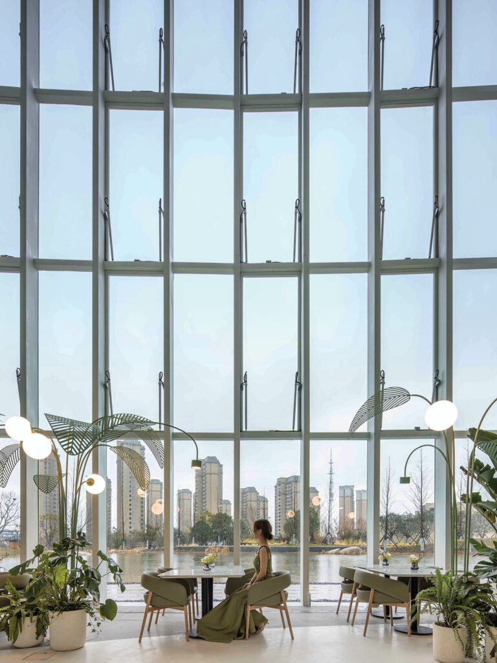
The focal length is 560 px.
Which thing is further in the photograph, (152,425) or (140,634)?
(152,425)

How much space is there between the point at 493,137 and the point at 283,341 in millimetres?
4369

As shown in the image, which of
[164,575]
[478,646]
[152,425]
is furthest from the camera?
[152,425]

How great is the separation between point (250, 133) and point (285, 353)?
351 cm

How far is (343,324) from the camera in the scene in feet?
28.0

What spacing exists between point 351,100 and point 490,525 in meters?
6.66

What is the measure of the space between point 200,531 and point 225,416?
1.72 meters

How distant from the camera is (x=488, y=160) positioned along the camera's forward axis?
8359 mm

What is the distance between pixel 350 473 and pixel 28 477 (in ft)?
15.1

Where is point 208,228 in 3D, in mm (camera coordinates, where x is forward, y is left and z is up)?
(8656, 614, 1583)

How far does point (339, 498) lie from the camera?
327 inches

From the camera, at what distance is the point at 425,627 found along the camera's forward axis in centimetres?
659

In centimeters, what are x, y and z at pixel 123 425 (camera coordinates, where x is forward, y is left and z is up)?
(715, 160, -119)

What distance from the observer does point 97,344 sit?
26.2ft

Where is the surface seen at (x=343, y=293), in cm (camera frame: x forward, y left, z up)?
(859, -146, 58)

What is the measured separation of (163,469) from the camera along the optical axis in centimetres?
805

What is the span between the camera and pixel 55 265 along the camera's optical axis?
27.1ft

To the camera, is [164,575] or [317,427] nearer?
[164,575]

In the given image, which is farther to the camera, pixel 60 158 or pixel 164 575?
pixel 60 158

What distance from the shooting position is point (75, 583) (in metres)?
5.92

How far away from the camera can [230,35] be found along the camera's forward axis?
869 centimetres

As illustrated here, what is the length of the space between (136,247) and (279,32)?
13.2 feet

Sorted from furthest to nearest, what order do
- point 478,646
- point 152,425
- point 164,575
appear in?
point 152,425, point 164,575, point 478,646
